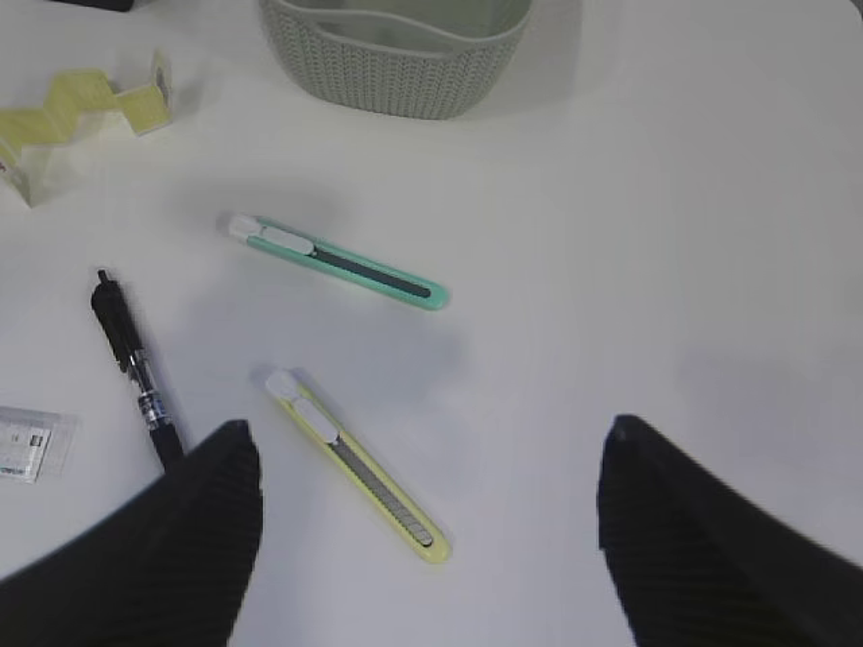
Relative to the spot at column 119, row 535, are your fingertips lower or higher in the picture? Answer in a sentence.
The fingertips are higher in the picture.
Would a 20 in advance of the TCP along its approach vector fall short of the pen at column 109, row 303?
No.
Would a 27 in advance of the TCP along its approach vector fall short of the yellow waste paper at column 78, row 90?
No.
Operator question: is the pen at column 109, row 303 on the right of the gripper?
No.
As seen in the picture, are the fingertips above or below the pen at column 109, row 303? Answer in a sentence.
The fingertips appear below the pen at column 109, row 303 in the picture.
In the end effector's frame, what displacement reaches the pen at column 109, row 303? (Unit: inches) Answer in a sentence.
You'd move 6.4 in left, 2.9 in down and 8.7 in forward.
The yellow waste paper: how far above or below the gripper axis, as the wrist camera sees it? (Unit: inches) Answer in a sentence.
Go 0.9 in up.
